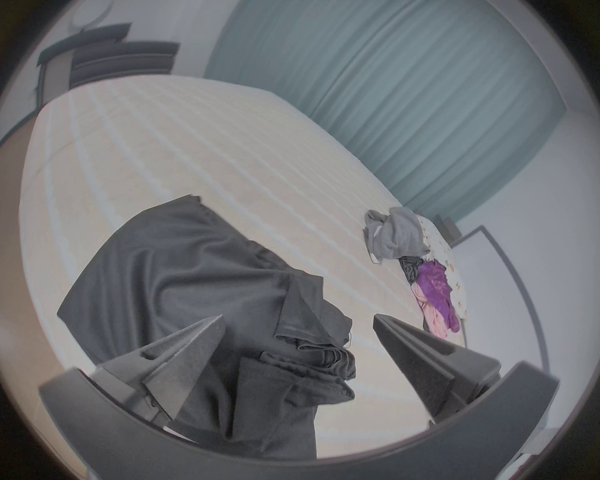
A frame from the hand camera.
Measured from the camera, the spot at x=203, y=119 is 32.3 centimeters away.
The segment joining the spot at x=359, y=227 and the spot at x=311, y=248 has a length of 21.2 centimeters.
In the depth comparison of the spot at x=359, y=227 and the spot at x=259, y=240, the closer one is the spot at x=259, y=240.
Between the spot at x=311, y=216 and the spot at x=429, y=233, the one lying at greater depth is the spot at x=429, y=233.
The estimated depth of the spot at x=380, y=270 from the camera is 38.2 centimeters.
